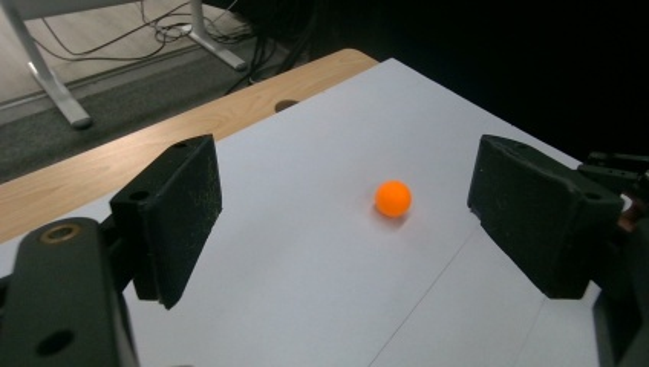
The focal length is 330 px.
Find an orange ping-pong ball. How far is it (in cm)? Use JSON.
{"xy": [392, 198], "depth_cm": 35.8}
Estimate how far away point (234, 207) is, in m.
0.362
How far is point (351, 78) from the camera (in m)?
0.582
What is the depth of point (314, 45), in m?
1.661
